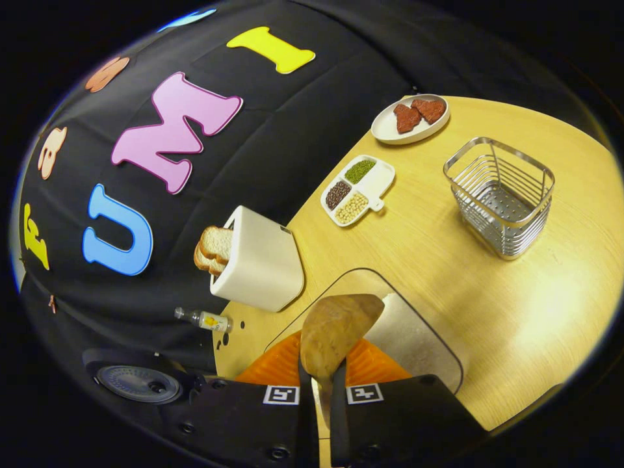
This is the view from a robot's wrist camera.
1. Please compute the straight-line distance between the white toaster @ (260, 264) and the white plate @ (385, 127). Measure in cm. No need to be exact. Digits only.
46
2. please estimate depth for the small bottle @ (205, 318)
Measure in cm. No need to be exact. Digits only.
54
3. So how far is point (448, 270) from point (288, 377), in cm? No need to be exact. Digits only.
22
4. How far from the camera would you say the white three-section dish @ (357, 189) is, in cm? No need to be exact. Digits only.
40
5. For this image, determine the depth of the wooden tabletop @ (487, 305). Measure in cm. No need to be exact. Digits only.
15
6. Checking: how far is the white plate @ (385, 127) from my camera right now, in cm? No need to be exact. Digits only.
44
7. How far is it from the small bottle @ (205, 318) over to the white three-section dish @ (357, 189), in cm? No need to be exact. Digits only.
60
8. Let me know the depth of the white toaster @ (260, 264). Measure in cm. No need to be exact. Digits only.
35
